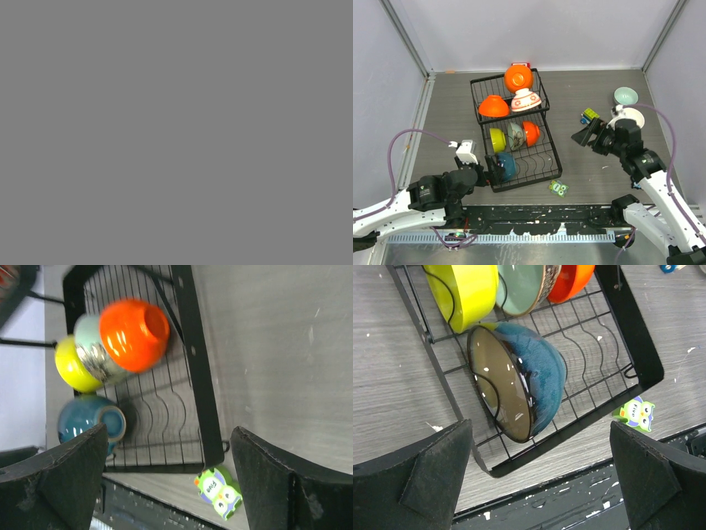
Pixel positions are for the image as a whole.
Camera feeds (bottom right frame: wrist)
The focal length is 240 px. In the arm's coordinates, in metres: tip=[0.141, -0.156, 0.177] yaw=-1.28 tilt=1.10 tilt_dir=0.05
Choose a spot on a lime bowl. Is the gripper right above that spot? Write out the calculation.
Lime bowl: at (465, 287)
Where the gripper would land: (485, 434)
Error right in the picture: about -0.044 m
Error up in the picture: about 0.123 m
Picture right, in the arm's axes = (cos(yaw), sin(yaw)) = (cos(-1.28), sin(-1.28)) = (0.287, -0.958)
Picture up, in the arm's axes = (-sin(yaw), cos(yaw)) = (0.958, 0.287)
Move = error right * picture right + error up * picture up = -0.044 * (0.287, -0.958) + 0.123 * (0.958, 0.287) = (0.105, 0.077) m
New position = tip + move = (0.141, -0.156) + (0.105, 0.077) = (0.246, -0.079) m
Length of the move = sqrt(0.105^2 + 0.077^2) = 0.130 m
Lined up (within 0.02 m)? 0.130 >= 0.02, so no
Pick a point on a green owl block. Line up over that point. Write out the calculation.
Green owl block: at (637, 415)
Where the gripper would land: (485, 434)
Error right in the picture: about 0.237 m
Error up in the picture: about 0.031 m
Picture right, in the arm's axes = (cos(yaw), sin(yaw)) = (cos(-1.28), sin(-1.28)) = (0.287, -0.958)
Picture up, in the arm's axes = (-sin(yaw), cos(yaw)) = (0.958, 0.287)
Move = error right * picture right + error up * picture up = 0.237 * (0.287, -0.958) + 0.031 * (0.958, 0.287) = (0.098, -0.218) m
New position = tip + move = (0.141, -0.156) + (0.098, -0.218) = (0.239, -0.374) m
Length of the move = sqrt(0.098^2 + (-0.218)^2) = 0.239 m
Lined up to begin with (within 0.02 m)? 0.239 >= 0.02, so no
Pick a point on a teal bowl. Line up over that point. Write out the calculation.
Teal bowl: at (531, 375)
Where the gripper would land: (485, 434)
Error right in the picture: about 0.008 m
Error up in the picture: about 0.044 m
Picture right, in the arm's axes = (cos(yaw), sin(yaw)) = (cos(-1.28), sin(-1.28)) = (0.287, -0.958)
Picture up, in the arm's axes = (-sin(yaw), cos(yaw)) = (0.958, 0.287)
Move = error right * picture right + error up * picture up = 0.008 * (0.287, -0.958) + 0.044 * (0.958, 0.287) = (0.044, 0.005) m
New position = tip + move = (0.141, -0.156) + (0.044, 0.005) = (0.185, -0.151) m
Length of the move = sqrt(0.044^2 + 0.005^2) = 0.044 m
Lined up to begin with (within 0.02 m)? 0.044 >= 0.02, so no
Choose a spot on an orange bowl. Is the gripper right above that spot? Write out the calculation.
Orange bowl: at (572, 278)
Where the gripper would land: (485, 434)
Error right in the picture: about 0.076 m
Error up in the picture: about 0.182 m
Picture right, in the arm's axes = (cos(yaw), sin(yaw)) = (cos(-1.28), sin(-1.28)) = (0.287, -0.958)
Picture up, in the arm's axes = (-sin(yaw), cos(yaw)) = (0.958, 0.287)
Move = error right * picture right + error up * picture up = 0.076 * (0.287, -0.958) + 0.182 * (0.958, 0.287) = (0.196, -0.021) m
New position = tip + move = (0.141, -0.156) + (0.196, -0.021) = (0.337, -0.177) m
Length of the move = sqrt(0.196^2 + (-0.021)^2) = 0.197 m
Lined up (within 0.02 m)? 0.197 >= 0.02, so no
